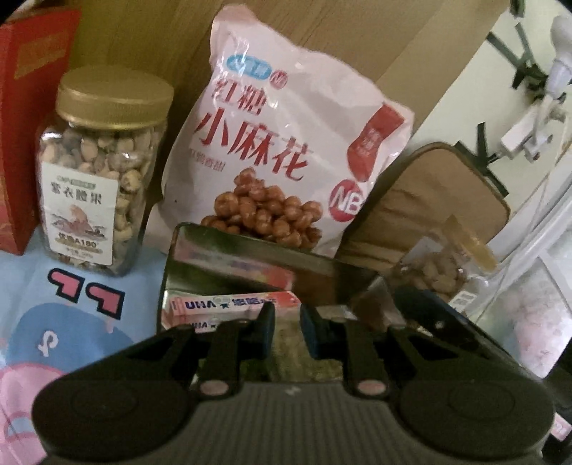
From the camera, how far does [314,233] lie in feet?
0.822

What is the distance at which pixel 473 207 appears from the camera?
1.239ft

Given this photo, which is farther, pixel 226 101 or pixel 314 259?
pixel 314 259

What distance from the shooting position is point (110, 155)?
130mm

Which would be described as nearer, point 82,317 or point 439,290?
point 82,317

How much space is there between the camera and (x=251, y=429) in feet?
0.152

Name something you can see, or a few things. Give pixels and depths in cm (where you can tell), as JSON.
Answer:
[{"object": "shiny metal tin", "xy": [250, 265]}, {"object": "blue cartoon cloth", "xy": [54, 315]}, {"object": "tan pouch", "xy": [440, 200], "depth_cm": 35.2}, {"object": "big white snack bag", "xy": [286, 143], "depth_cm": 20.2}, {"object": "pink UHA candy pack", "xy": [229, 308]}, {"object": "gold-lidded nut jar", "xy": [104, 172], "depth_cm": 13.1}]

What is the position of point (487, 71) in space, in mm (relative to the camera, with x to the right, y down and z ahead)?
(260, -233, 223)

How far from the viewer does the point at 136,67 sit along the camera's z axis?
0.171 m

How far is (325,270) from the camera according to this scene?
237 mm

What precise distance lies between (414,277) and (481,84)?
28.2 cm

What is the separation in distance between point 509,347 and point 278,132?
2.095 ft

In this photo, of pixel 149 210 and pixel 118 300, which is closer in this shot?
pixel 118 300

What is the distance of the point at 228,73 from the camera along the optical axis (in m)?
0.167

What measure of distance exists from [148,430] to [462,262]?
303 mm

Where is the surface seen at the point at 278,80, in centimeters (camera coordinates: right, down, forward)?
(-1.1, -12.8, 17.8)

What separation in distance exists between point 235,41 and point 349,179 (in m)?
0.163

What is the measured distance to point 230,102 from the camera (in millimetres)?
177
